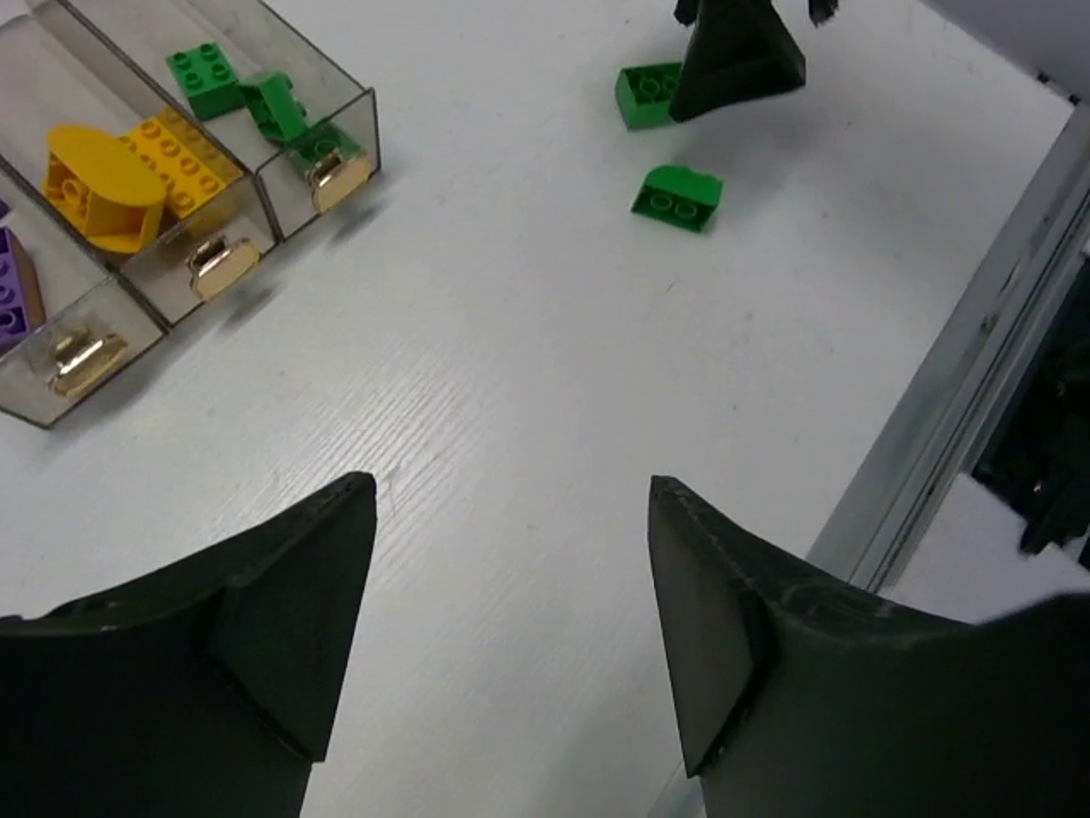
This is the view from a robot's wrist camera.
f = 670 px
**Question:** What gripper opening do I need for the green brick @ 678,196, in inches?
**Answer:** Roughly 1.8 in.

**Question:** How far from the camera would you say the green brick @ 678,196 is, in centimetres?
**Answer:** It's about 40.7 cm away.

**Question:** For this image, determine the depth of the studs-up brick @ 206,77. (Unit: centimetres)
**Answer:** 38.9 cm.

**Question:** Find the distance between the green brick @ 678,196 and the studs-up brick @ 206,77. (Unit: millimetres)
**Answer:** Roughly 288 mm in a straight line.

